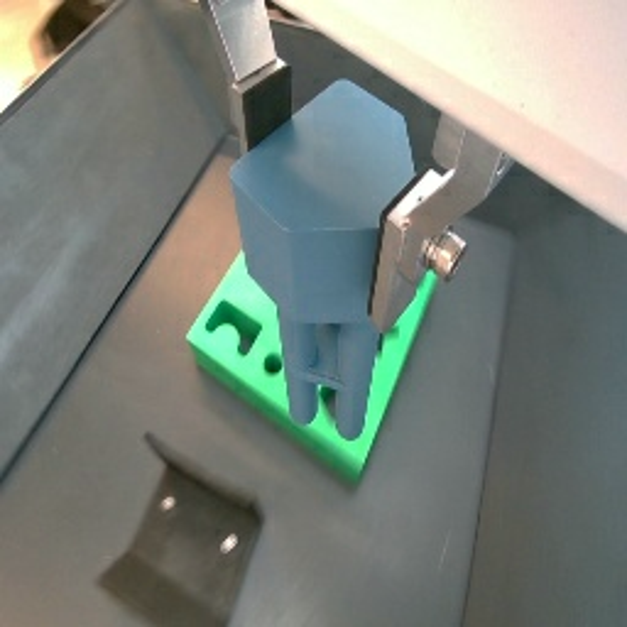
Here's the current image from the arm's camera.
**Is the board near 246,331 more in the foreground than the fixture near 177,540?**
no

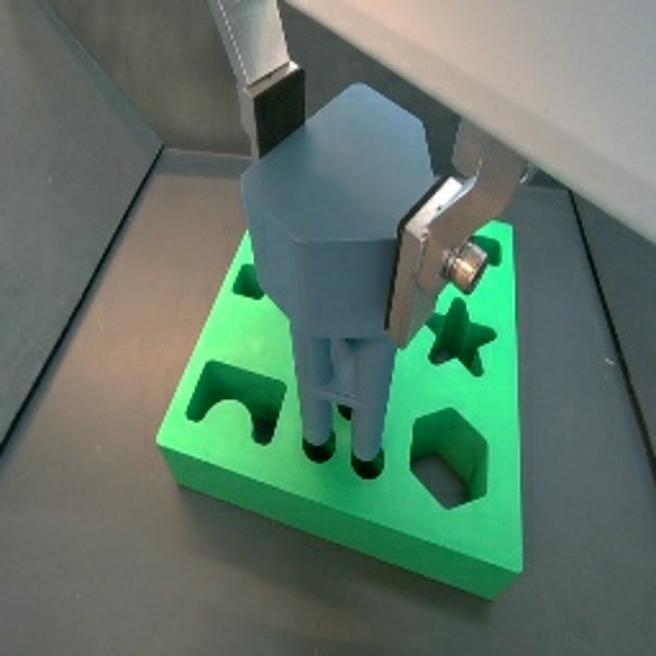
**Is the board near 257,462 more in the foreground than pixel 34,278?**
yes

